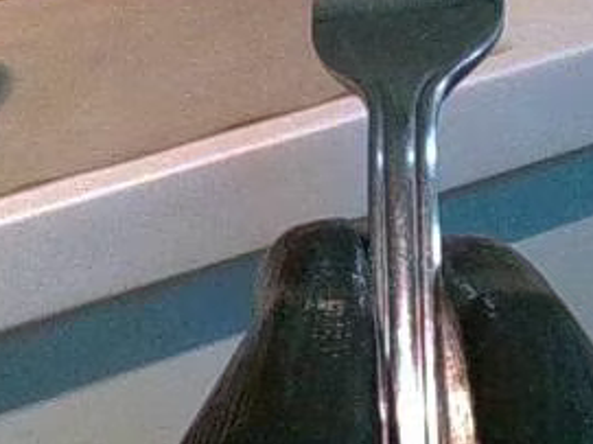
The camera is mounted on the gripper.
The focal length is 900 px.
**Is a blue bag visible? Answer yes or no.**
No

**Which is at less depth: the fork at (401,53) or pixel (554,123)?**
That would be the fork at (401,53).

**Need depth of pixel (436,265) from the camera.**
Pixel (436,265) sits about 8.8cm away.

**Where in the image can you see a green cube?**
I can't answer that: there isn't a green cube in the photo.

